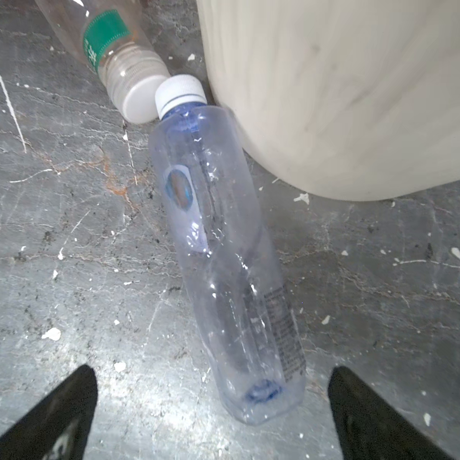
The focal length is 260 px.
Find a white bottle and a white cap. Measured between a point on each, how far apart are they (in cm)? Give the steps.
White bottle: at (98, 29), depth ≈ 15.3 cm
White cap: at (180, 90), depth ≈ 15.1 cm
Gap across the image ≈ 6.0 cm
Depth gap = 15.3 − 15.1 = 0.2 cm
Total distance = √(gap across the image² + depth gap²) = √(6.0² + 0.2²) = 6.0 cm
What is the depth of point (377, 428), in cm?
6.6
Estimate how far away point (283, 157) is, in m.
0.150
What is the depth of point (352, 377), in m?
0.082
